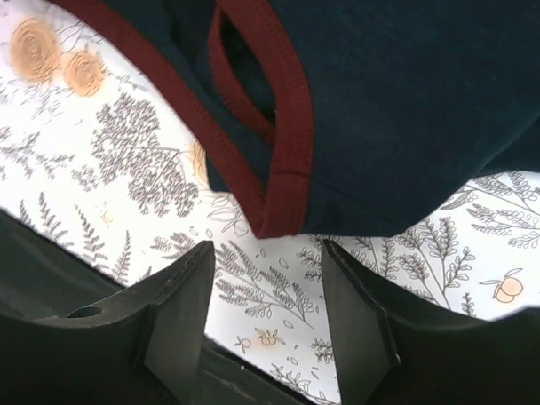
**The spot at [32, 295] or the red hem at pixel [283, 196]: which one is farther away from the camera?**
the spot at [32, 295]

